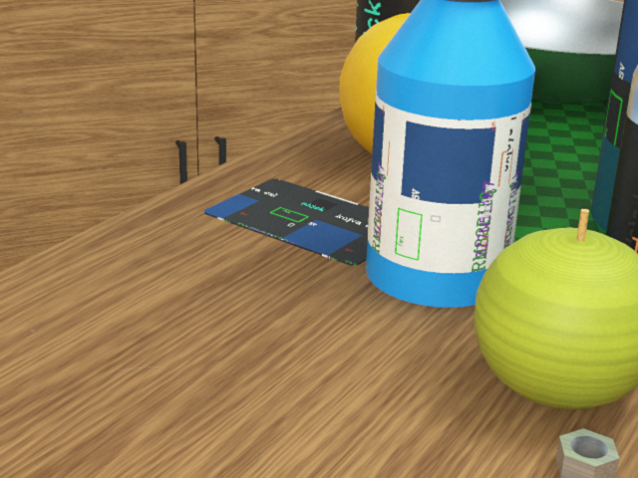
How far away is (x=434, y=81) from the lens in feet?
1.165

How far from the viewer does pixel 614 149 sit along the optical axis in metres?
0.446

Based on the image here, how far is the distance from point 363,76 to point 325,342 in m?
0.169

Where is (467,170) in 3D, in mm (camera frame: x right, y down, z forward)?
(54, -25, 367)

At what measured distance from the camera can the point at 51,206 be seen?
147.5 centimetres

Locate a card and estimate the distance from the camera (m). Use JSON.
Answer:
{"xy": [300, 219], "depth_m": 0.461}

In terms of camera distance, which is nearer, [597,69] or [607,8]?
[597,69]

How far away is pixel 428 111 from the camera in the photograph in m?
0.360

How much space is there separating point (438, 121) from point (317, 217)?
0.117 meters

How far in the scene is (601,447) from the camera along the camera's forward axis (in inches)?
12.01

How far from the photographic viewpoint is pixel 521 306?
30.9 centimetres

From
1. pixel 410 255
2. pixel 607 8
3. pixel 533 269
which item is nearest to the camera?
pixel 533 269

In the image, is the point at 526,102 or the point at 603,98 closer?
the point at 526,102

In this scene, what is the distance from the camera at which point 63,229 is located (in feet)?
4.910

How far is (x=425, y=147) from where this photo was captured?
0.366 metres

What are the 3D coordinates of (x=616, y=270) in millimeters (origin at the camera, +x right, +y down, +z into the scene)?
(91, 10, 309)

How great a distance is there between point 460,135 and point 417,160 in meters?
0.019

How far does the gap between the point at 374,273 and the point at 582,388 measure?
116 millimetres
